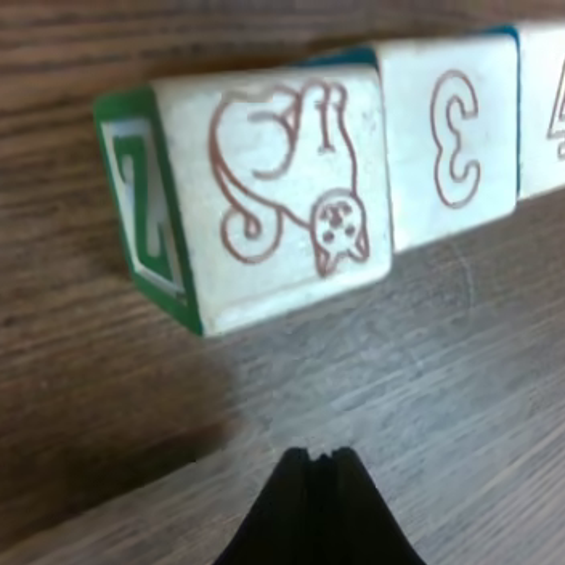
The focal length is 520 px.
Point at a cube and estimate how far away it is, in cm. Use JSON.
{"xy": [244, 151], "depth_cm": 5.9}
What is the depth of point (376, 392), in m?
0.124
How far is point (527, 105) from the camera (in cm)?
8.6
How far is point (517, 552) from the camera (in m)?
0.184
